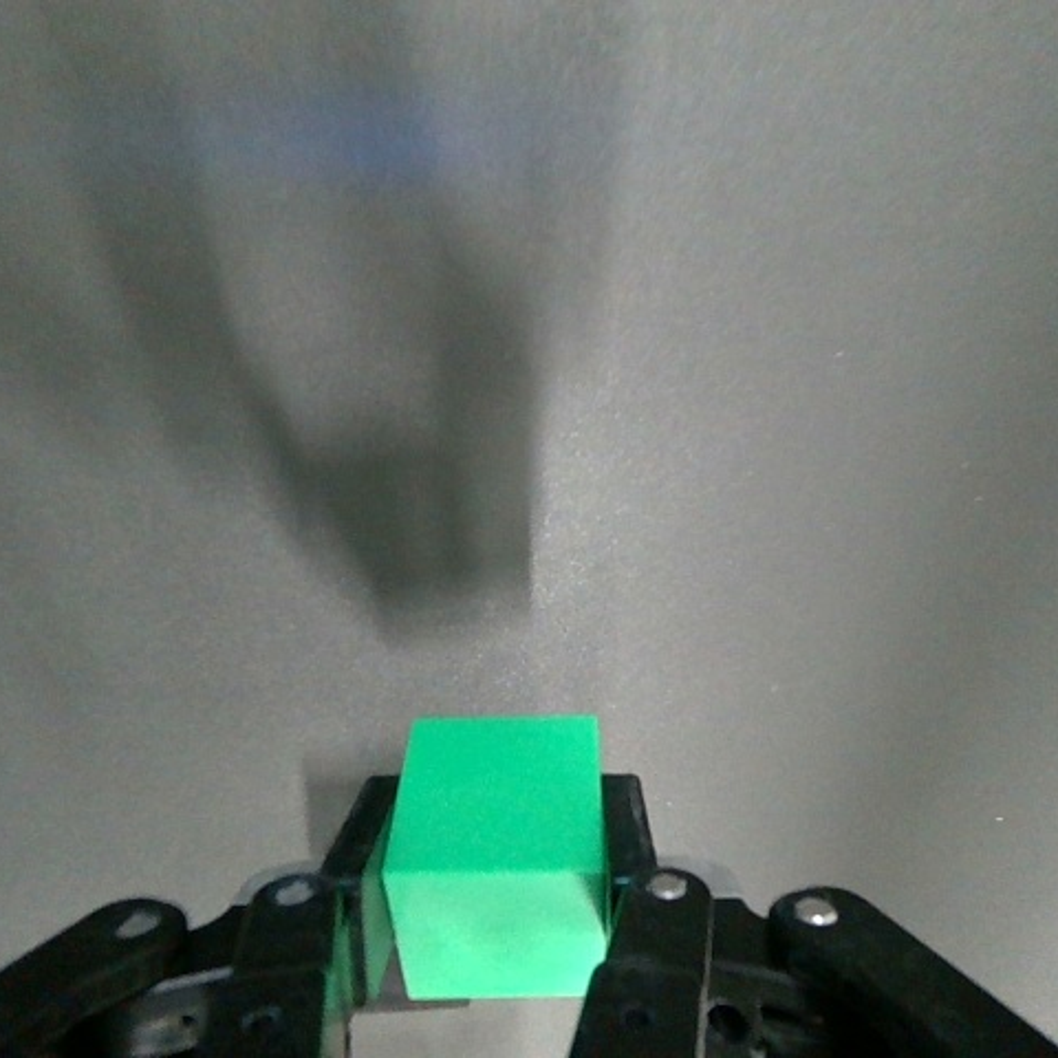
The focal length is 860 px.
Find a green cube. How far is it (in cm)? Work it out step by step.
Location: (494, 860)
Edges: (494, 719), (494, 997)
Size in the image = 997 - 719 = 278 px
True size ≈ 4.7 cm
Depth = focal length · true size / size in the image = 860 · 4.7 / 278 = 14.5 cm
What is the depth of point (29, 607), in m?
0.18
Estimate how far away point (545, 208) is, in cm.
14.6
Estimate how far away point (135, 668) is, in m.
0.19
